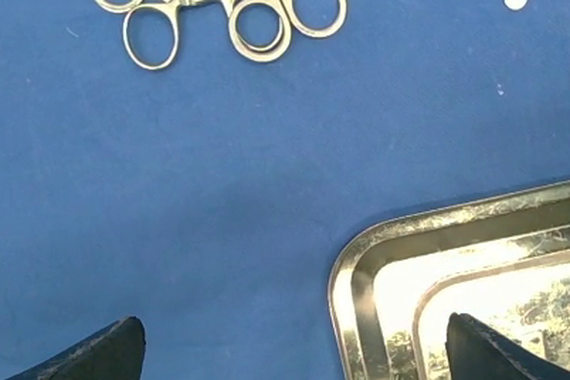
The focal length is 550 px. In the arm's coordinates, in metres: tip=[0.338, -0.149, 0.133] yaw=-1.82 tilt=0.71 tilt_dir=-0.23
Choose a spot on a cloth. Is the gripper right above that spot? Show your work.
Cloth: pixel (294, 341)
Spot straight below the gripper: (308, 253)
Gap right in the image: about -0.007 m
Gap up in the image: about -0.042 m
Image right, in the arm's axes = (cos(yaw), sin(yaw)) = (cos(-1.82), sin(-1.82)) = (-0.247, -0.969)
Image up, in the arm's axes = (-sin(yaw), cos(yaw)) = (0.969, -0.247)
Move = gap right * image right + gap up * image up = -0.007 * (-0.247, -0.969) + (-0.042) * (0.969, -0.247) = (-0.039, 0.017) m
Goal = tip + move = (0.338, -0.149) + (-0.039, 0.017) = (0.299, -0.132) m
Distance to move = sqrt((-0.039)^2 + 0.017^2) = 0.043 m
Lined up (within 0.02 m)? 0.043 >= 0.02, so no
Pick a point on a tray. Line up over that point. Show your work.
Tray: pixel (362, 312)
Spot straight below the gripper: (308, 253)
Gap right in the image: about 0.026 m
Gap up in the image: about -0.028 m
Image right, in the arm's axes = (cos(yaw), sin(yaw)) = (cos(-1.82), sin(-1.82)) = (-0.247, -0.969)
Image up, in the arm's axes = (-sin(yaw), cos(yaw)) = (0.969, -0.247)
Move = gap right * image right + gap up * image up = 0.026 * (-0.247, -0.969) + (-0.028) * (0.969, -0.247) = (-0.034, -0.018) m
Goal = tip + move = (0.338, -0.149) + (-0.034, -0.018) = (0.304, -0.167) m
Distance to move = sqrt((-0.034)^2 + (-0.018)^2) = 0.038 m
Already lined up (within 0.02 m)? 0.038 >= 0.02, so no
